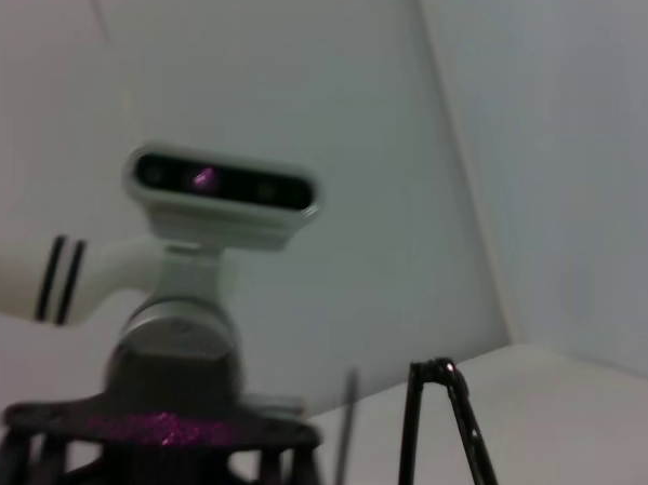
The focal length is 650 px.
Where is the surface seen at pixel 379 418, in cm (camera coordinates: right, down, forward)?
(5.7, 18.4, 68.4)

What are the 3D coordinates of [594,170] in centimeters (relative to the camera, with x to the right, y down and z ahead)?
(24.5, -6.6, 59.8)

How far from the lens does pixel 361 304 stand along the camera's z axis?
76.8 cm

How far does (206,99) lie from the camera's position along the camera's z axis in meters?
0.70

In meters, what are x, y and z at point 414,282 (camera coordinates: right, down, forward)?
(0.109, 0.048, 0.783)

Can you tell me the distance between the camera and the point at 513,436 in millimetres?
573

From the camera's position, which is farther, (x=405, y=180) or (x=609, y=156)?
(x=405, y=180)

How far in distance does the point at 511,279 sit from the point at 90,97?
1.670 ft

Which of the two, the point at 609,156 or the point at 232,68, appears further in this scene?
the point at 232,68

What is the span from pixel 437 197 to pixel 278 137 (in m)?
0.20

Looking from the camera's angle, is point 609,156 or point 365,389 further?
point 365,389

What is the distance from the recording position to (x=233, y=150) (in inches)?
28.18

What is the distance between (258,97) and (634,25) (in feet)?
1.24

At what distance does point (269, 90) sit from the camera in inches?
28.42

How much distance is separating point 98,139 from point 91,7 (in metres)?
0.13

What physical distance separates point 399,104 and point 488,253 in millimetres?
211

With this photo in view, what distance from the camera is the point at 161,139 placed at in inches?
27.34

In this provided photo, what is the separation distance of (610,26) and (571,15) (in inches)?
1.77

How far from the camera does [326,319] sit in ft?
2.49

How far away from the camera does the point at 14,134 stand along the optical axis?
65.8 centimetres

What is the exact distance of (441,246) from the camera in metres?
0.79
